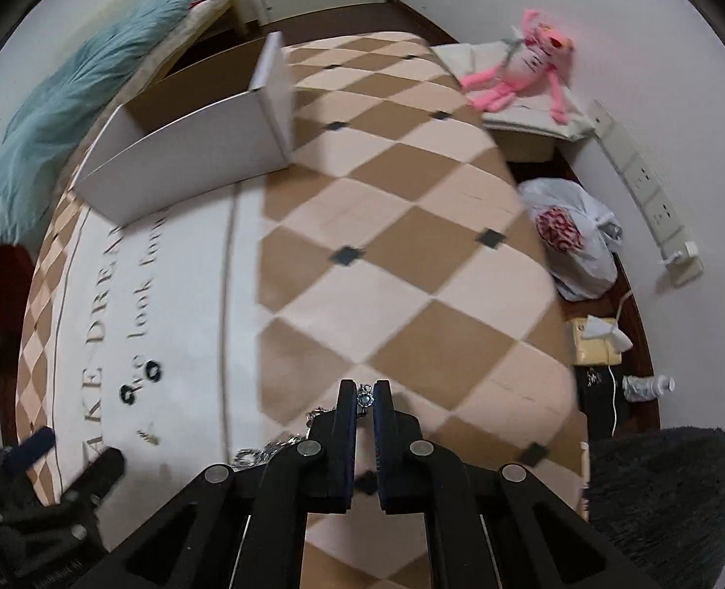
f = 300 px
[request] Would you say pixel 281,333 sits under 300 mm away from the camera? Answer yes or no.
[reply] yes
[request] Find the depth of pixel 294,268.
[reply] Depth: 166 mm.
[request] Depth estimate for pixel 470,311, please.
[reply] Maybe 147 mm.
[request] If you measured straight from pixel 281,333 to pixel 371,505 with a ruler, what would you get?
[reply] They're about 100 mm apart.
